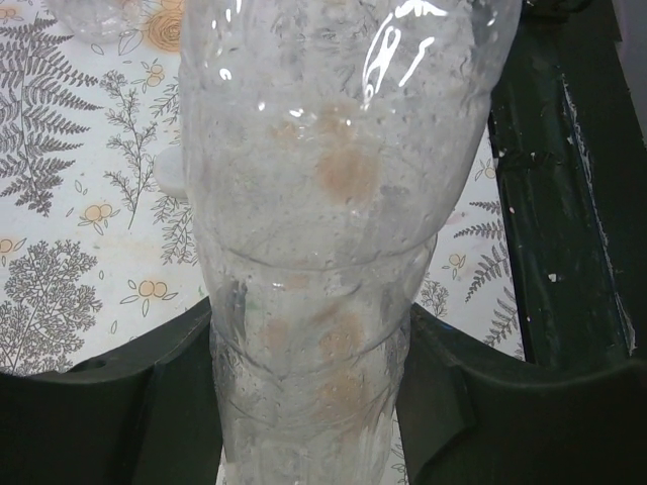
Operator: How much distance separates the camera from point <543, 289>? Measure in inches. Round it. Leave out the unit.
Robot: 10
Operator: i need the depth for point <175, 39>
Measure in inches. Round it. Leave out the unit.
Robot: 11
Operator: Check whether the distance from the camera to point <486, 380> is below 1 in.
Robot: Nope.
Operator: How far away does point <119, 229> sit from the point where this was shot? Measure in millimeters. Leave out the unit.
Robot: 245
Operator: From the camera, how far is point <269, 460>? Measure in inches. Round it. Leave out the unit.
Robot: 4
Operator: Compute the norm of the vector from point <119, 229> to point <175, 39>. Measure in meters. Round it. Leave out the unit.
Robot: 0.15
